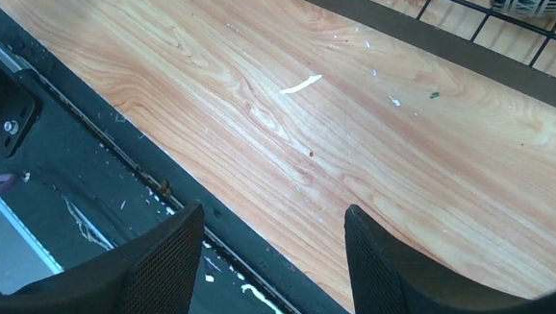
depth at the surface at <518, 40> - 10.0 inches.
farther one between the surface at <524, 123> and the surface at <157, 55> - The surface at <157, 55>.
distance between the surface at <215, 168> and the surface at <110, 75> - 5.6 inches.
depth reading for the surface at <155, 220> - 14.0 inches.
